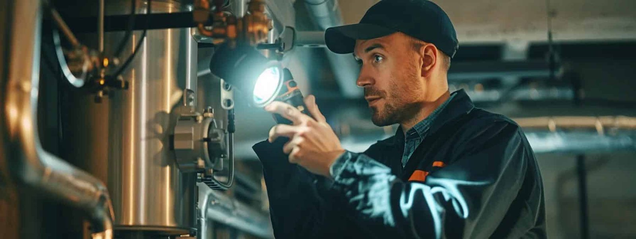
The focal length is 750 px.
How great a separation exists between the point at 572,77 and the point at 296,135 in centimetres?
435

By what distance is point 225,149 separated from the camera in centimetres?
151

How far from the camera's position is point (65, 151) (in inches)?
54.1

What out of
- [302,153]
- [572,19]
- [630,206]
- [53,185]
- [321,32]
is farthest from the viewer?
[630,206]

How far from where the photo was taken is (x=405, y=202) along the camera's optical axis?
4.49 feet

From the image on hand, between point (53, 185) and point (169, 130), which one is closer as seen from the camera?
point (53, 185)

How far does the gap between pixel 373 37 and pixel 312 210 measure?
1.35ft

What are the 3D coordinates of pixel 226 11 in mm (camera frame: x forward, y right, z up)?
(1550, -190, 224)

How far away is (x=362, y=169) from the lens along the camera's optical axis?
54.1 inches

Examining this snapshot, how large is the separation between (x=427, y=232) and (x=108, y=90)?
24.6 inches

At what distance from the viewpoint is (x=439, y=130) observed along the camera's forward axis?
164 cm

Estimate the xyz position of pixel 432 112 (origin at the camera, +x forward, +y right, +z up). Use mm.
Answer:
(1754, 269, 16)

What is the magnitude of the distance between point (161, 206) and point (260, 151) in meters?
0.32

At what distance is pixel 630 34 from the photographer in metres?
4.04

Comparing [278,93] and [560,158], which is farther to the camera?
[560,158]

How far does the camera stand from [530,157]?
158cm

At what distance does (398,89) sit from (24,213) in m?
0.84

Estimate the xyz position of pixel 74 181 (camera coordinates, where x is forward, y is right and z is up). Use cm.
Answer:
(108, -35, -9)

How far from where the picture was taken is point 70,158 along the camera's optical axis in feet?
4.49

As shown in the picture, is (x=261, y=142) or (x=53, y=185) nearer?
(x=53, y=185)

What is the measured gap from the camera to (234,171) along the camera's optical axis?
3568 millimetres

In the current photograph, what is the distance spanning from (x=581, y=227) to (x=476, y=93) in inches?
53.0

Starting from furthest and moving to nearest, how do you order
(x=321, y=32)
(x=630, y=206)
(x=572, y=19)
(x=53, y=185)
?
(x=630, y=206) > (x=572, y=19) > (x=321, y=32) > (x=53, y=185)
